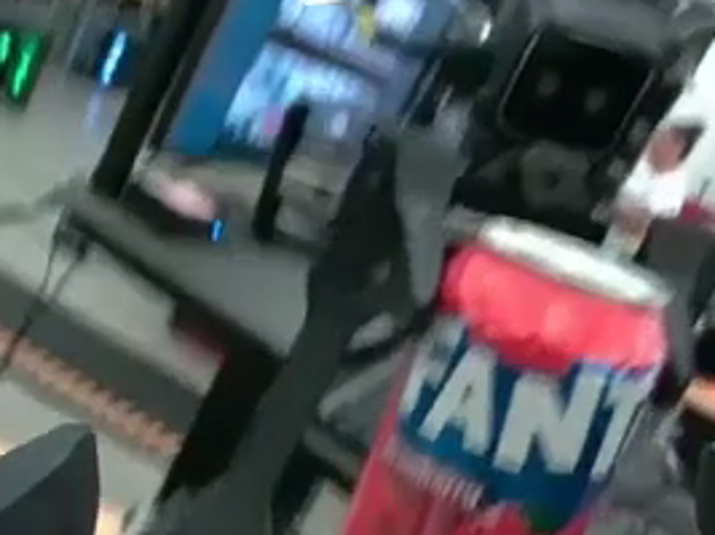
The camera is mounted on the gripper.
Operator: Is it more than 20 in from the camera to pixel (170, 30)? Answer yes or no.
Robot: Yes
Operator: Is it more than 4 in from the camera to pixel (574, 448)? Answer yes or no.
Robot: Yes
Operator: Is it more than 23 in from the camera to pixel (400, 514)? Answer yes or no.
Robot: No
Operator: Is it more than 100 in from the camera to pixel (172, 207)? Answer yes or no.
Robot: No
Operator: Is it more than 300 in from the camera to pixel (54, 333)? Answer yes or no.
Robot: No
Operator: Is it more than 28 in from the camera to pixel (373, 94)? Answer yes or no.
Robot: Yes
